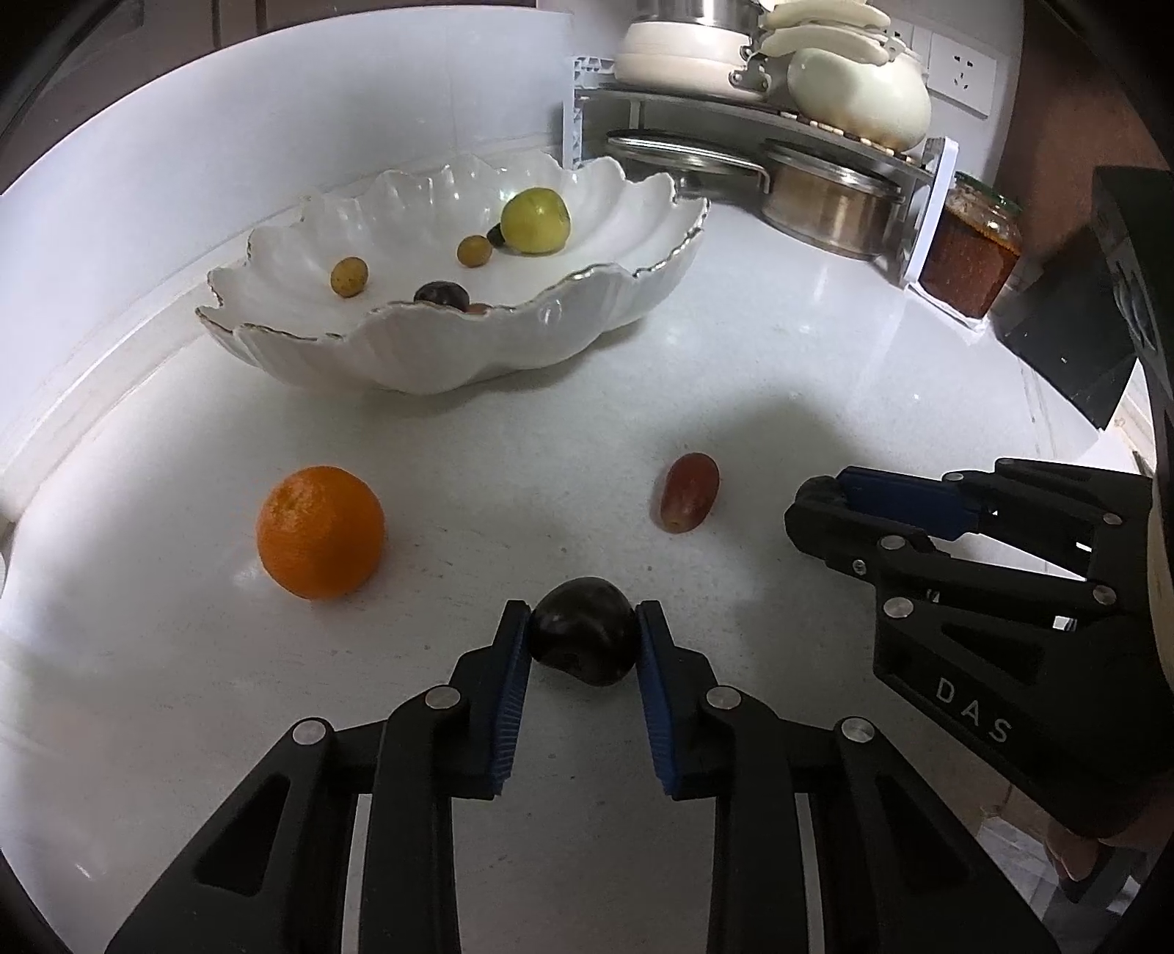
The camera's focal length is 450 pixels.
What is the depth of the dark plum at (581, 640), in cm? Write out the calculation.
Actual size: about 2.6 cm
Edge pixels: (567, 673), (608, 581)
Size in pixels = sqrt((608 - 567)^2 + (673 - 581)^2) = 101 px
Depth = focal length * actual size / size in pixels = 450 * 2.6 / 101 = 11.6 cm
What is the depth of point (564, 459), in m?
0.176
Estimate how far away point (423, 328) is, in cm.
12.5
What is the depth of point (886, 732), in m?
0.109
